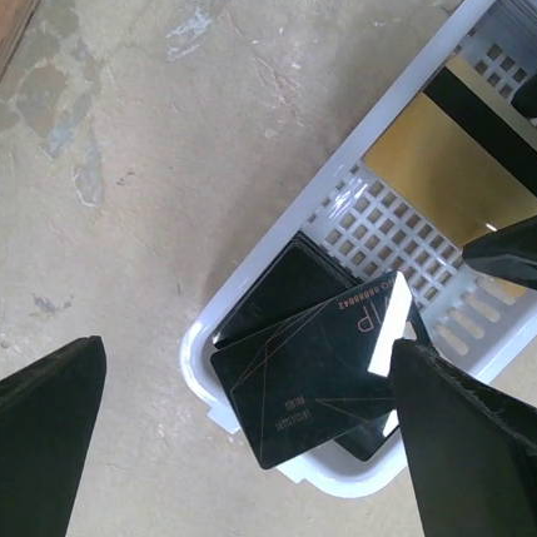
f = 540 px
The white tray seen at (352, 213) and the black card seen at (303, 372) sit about 74 mm from each other.
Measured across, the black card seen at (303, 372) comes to 53 mm.
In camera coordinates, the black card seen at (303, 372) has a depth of 218 mm.
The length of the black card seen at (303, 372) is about 84 mm.
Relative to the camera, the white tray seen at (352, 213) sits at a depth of 242 mm.
